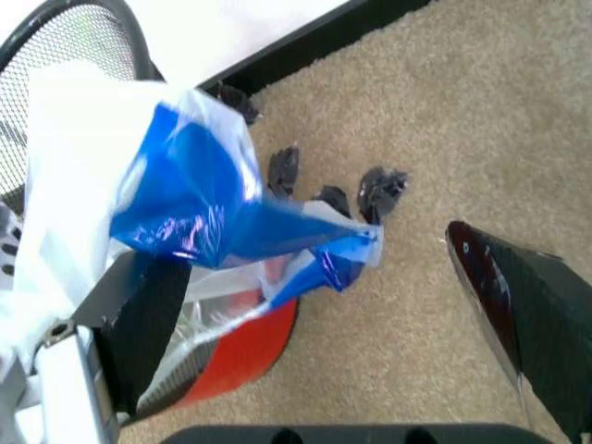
What's the depth of the spot at pixel (243,405) in this frame in mm? Number only.
=> 366
Does the camera see the spot at pixel (460,68) at a greater distance than the spot at pixel (502,271)? Write 1 for yes and 0 for no.
=> 1
What depth does the camera see the spot at pixel (209,19) at in mm? Number only.
=> 381
Give the range difference of the spot at pixel (411,357) relative to the spot at pixel (73,47). In mm, please. Number only.
=> 68
what is distance of the spot at pixel (324,155) to the camera
In mm, please. Number only.
=> 407
Any idea how far the spot at pixel (460,68) is from the spot at pixel (324,155) in mm? Number only.
=> 181
